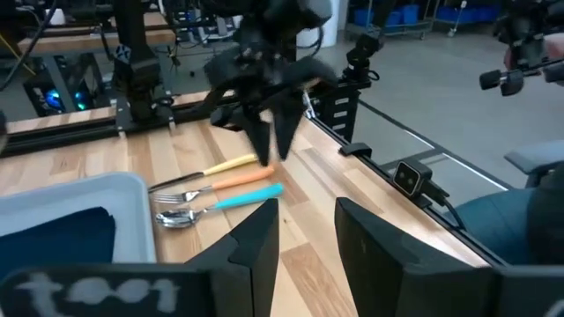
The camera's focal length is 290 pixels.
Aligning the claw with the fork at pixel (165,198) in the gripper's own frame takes 20.3 cm to the left and 15.8 cm down.
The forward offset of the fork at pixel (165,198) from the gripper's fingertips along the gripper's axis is 31.5 cm.
